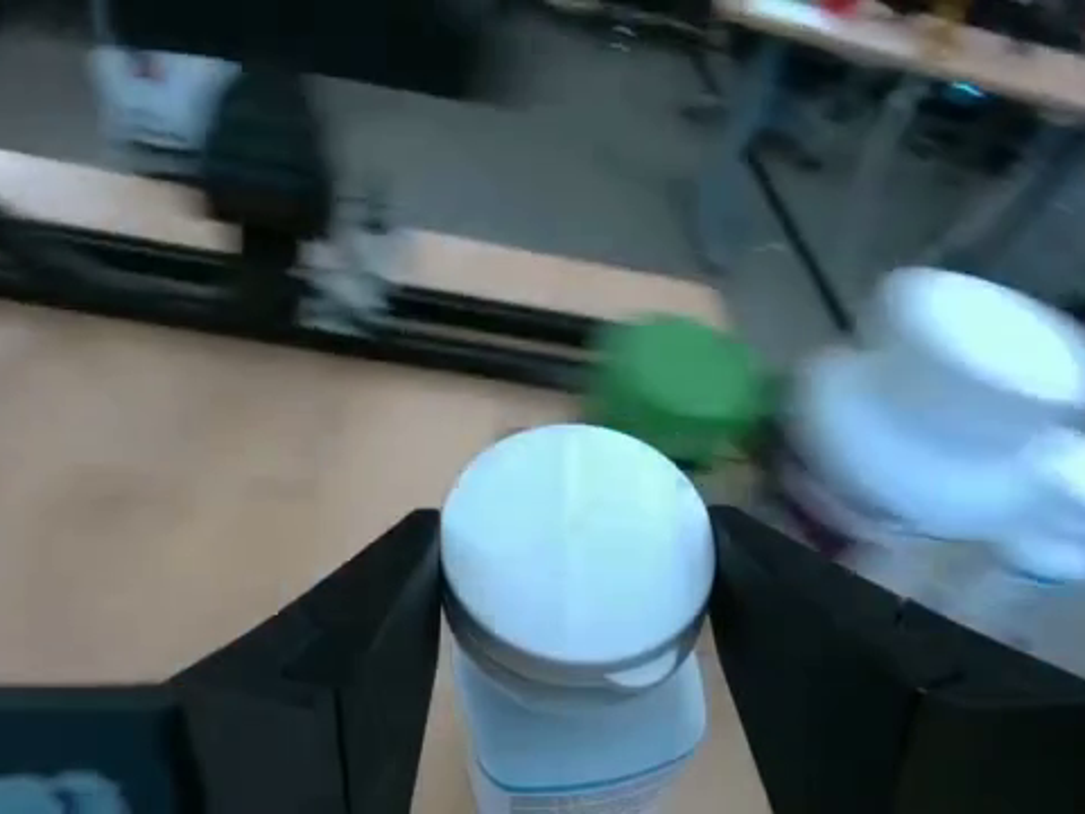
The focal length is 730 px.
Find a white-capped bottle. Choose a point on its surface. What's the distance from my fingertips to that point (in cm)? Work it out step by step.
Where the fingertips would meet: pixel (568, 535), depth ≈ 10.9 cm
White-capped bottle: pixel (579, 593), depth ≈ 9.1 cm
Forward = object depth − fingertip depth = 9.1 − 10.9 = -1.8 cm
Right of the fingertips ≈ 0.0 cm
Down from the fingertips ≈ 0.4 cm
Distance = √(forward² + right² + down²) = √((-1.8)² + 0.0² + 0.4²) = 1.8 cm
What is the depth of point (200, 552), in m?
0.391
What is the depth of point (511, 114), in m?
2.924
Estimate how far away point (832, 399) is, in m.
0.193
